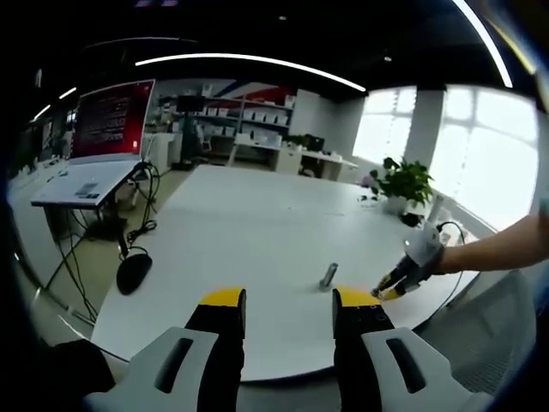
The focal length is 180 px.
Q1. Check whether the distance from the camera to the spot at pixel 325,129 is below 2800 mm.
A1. no

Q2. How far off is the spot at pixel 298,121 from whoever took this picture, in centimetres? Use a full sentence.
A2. The spot at pixel 298,121 is at a depth of 520.5 cm.

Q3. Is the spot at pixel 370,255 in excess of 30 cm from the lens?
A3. yes

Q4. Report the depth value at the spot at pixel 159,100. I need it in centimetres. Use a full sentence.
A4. The spot at pixel 159,100 lies at roughly 396.9 cm from the camera.

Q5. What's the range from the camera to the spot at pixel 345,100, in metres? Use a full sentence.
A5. Along the camera's viewing axis, the spot at pixel 345,100 is 4.744 m out.

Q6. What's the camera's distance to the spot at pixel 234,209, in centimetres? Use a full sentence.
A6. The camera sees the spot at pixel 234,209 at a depth of 64.6 cm.

